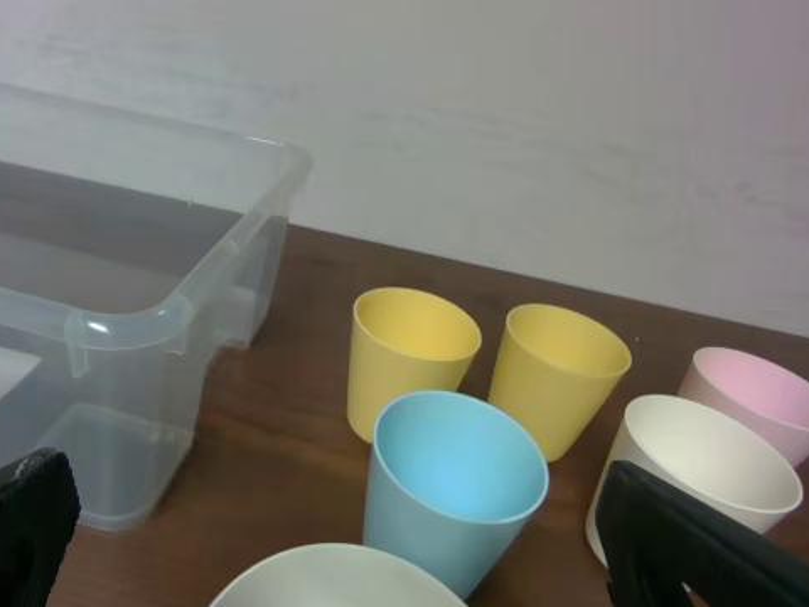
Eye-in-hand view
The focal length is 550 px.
1. Would the pink cup at x=759, y=378 have to shift left in the image to move horizontally toward the yellow cup at x=418, y=338?
A. no B. yes
B
2. From which side of the photo should a sideways-moving cover start so that the yellow cup at x=418, y=338 stays visible longer than the pink cup at x=759, y=378, right or left?
A. left B. right
B
